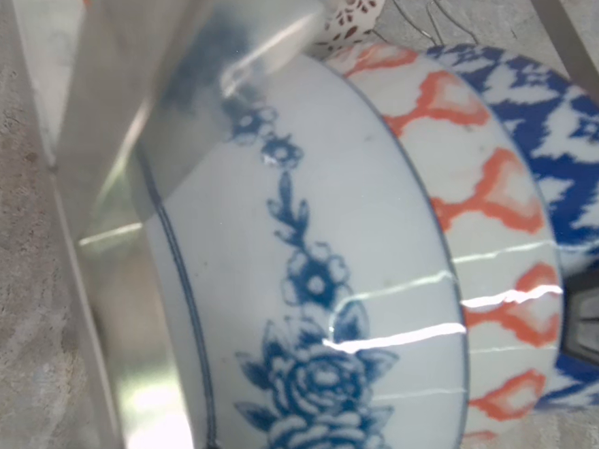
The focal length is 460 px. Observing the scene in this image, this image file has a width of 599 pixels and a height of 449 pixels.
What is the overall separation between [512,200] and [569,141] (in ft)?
0.107

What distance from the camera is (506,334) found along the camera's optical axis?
108mm

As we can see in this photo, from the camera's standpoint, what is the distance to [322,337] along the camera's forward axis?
0.086 meters

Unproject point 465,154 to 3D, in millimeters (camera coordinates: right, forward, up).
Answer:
(31, 106, 13)

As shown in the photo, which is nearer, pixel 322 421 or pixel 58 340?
pixel 322 421

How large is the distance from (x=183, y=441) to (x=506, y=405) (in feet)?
0.262

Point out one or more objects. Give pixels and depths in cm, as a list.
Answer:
- blue-flowered bowl (310, 290): 8.6 cm
- orange-and-white bowl (494, 218): 10.5 cm

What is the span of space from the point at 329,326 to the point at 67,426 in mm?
151

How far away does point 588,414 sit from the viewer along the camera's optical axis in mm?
365

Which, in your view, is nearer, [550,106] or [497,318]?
[497,318]

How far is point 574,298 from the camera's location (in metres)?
0.125

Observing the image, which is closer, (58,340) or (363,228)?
(363,228)

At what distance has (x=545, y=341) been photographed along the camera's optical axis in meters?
0.118

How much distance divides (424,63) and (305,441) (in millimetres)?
82

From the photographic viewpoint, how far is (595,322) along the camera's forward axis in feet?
0.418

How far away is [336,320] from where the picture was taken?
0.087 m

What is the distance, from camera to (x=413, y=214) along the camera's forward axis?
0.307ft

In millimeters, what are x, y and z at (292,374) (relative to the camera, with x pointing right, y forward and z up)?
(-2, 86, -25)
